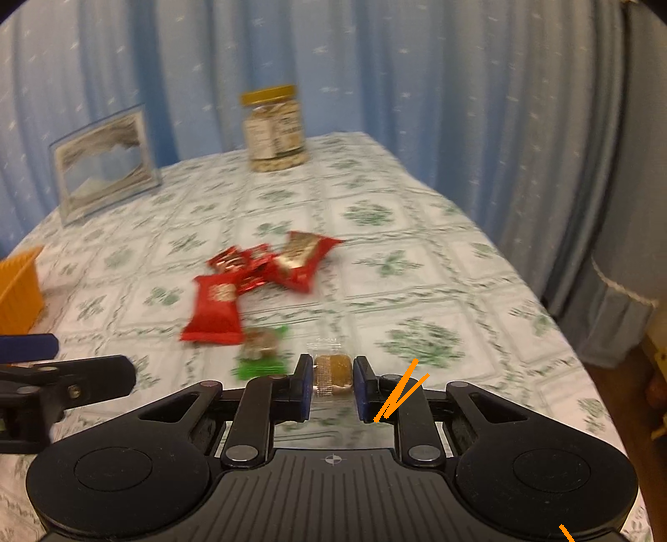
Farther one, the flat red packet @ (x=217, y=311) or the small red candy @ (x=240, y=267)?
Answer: The small red candy
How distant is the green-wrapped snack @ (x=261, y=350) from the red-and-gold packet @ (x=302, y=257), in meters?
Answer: 0.078 metres
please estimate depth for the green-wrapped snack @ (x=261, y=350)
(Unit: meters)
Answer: 0.199 metres
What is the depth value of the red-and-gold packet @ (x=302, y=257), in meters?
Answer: 0.236 metres
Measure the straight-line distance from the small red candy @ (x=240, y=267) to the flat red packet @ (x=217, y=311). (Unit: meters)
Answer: 0.054 metres
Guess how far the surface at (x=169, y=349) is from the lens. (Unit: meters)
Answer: 0.206 metres
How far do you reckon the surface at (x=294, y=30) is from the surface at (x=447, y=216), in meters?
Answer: 0.605 metres
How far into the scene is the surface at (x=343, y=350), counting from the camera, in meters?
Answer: 0.195 metres
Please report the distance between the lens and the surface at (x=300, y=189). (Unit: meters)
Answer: 0.402 metres
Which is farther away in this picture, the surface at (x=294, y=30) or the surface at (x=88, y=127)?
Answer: The surface at (x=294, y=30)
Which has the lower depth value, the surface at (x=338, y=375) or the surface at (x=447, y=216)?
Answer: The surface at (x=338, y=375)
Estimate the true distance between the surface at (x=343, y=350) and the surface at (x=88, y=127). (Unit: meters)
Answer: 0.606 metres
